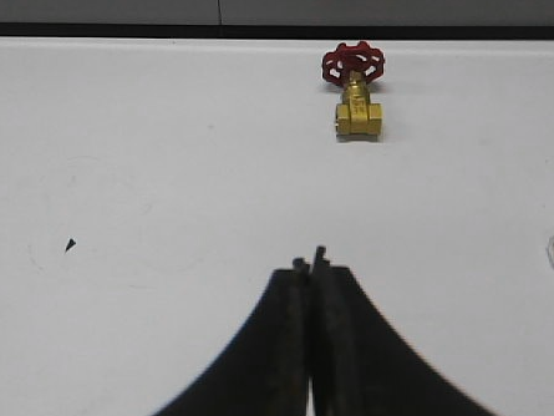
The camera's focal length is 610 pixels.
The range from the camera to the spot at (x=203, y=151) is forty-six centimetres.
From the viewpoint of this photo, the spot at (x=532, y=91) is fifty centimetres away.
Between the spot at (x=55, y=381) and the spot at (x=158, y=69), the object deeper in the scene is the spot at (x=158, y=69).
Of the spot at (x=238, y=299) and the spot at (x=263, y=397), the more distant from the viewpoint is the spot at (x=238, y=299).
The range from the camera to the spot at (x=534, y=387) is thirty-four centimetres.
